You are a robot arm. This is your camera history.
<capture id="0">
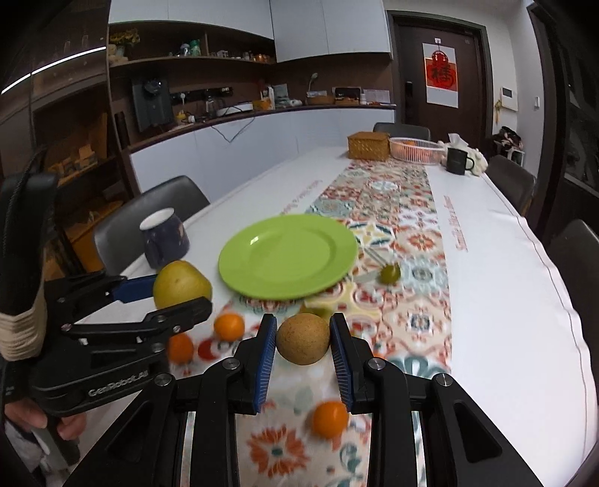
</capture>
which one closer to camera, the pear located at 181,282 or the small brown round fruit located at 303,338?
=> In the comparison between the pear located at 181,282 and the small brown round fruit located at 303,338, the closer to the camera is the small brown round fruit.
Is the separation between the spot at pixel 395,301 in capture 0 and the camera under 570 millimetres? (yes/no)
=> Yes
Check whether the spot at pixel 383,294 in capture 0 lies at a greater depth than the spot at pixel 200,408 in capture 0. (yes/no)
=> Yes
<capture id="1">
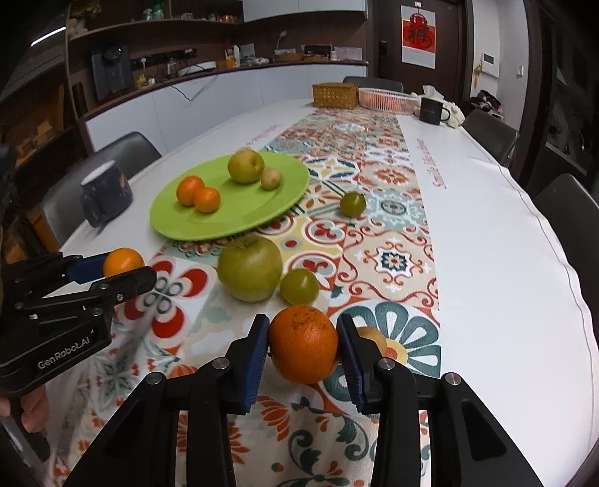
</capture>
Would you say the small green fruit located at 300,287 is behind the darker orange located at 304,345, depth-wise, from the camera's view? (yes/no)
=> Yes
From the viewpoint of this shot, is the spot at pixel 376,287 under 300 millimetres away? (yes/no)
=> Yes
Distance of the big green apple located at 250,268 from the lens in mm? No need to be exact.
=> From where the picture was taken, the big green apple located at 250,268 is about 152 millimetres away.
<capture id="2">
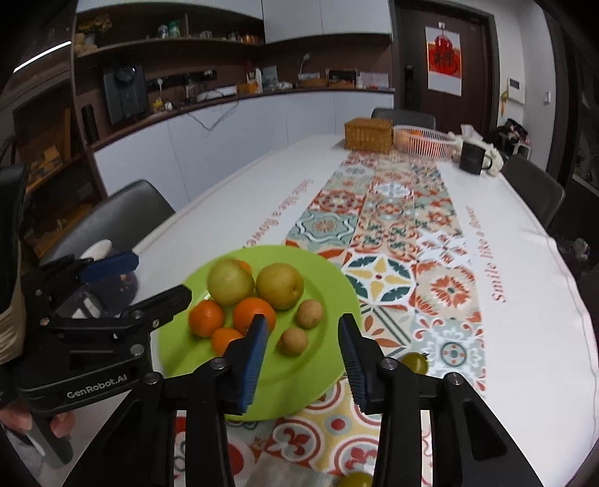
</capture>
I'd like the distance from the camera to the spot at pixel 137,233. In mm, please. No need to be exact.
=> The spot at pixel 137,233 sits 420 millimetres from the camera.
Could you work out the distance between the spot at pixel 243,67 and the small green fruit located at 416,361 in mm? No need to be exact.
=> The direct distance between the spot at pixel 243,67 and the small green fruit located at 416,361 works out to 2395 millimetres.
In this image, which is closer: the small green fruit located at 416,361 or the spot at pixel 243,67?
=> From the camera's viewpoint, the closer of the small green fruit located at 416,361 and the spot at pixel 243,67 is the small green fruit located at 416,361.
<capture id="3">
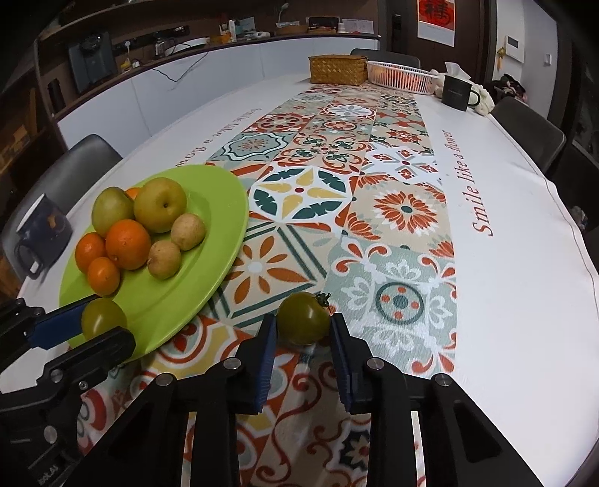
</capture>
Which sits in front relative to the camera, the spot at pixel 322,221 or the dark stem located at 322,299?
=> In the depth comparison of the spot at pixel 322,221 and the dark stem located at 322,299, the closer one is the dark stem located at 322,299.
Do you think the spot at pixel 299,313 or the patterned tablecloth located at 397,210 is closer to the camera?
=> Measured from the camera, the closer of the spot at pixel 299,313 and the patterned tablecloth located at 397,210 is the spot at pixel 299,313.
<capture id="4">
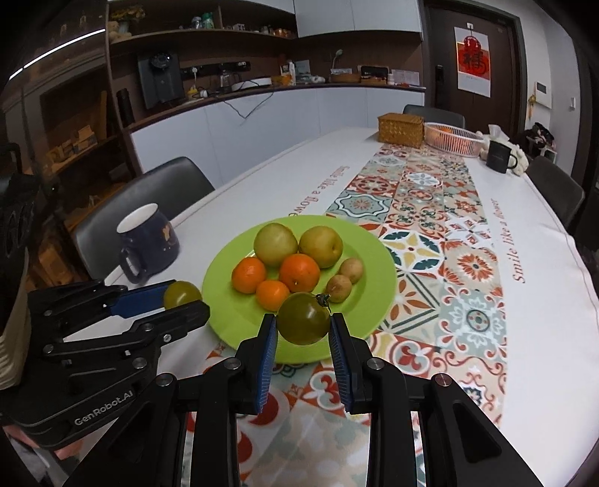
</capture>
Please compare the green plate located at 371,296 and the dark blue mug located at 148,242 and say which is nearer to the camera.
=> Of the dark blue mug located at 148,242 and the green plate located at 371,296, the one nearer the lens is the green plate.
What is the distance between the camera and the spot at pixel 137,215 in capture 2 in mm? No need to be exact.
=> The distance from the camera to the spot at pixel 137,215 in capture 2 is 424 millimetres.
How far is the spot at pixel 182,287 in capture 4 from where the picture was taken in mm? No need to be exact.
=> Seen from the camera, the spot at pixel 182,287 in capture 4 lies at a depth of 143 millimetres.
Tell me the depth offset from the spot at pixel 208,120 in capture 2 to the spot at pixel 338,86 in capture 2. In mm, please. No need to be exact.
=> The range offset of the spot at pixel 338,86 in capture 2 beyond the spot at pixel 208,120 in capture 2 is 475 millimetres.
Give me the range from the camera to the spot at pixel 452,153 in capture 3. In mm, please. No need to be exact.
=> The spot at pixel 452,153 in capture 3 is at a depth of 257 millimetres.
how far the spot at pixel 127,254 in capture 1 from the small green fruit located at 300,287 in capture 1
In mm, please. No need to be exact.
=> Between the spot at pixel 127,254 in capture 1 and the small green fruit located at 300,287 in capture 1, the distance is 127 millimetres.
